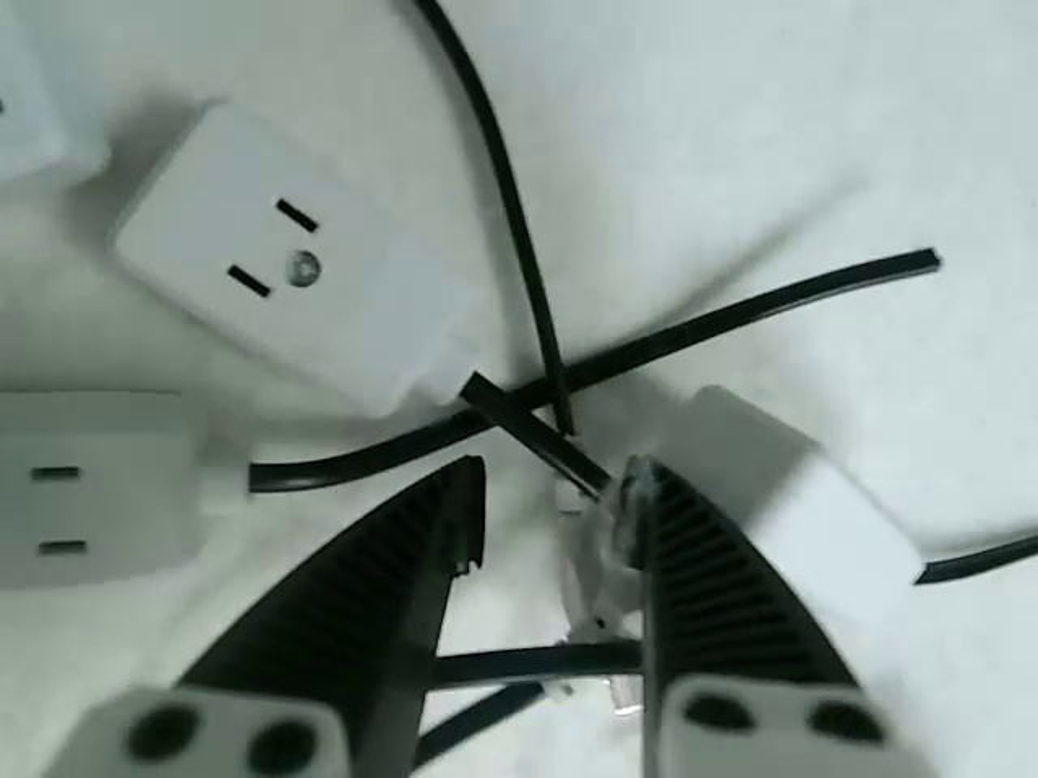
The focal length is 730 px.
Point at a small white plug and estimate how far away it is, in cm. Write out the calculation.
Position in the image: (106, 477)
Endpoints: (124, 393), (124, 576)
Size in the image = 576 - 393 = 183 px
Real size ~ 3.2 cm
Distance from the camera = focal length * real size / size in the image = 730 * 3.2 / 183 = 12.8 cm
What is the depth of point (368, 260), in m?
0.129
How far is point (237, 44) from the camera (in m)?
0.135
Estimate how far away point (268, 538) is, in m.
0.146
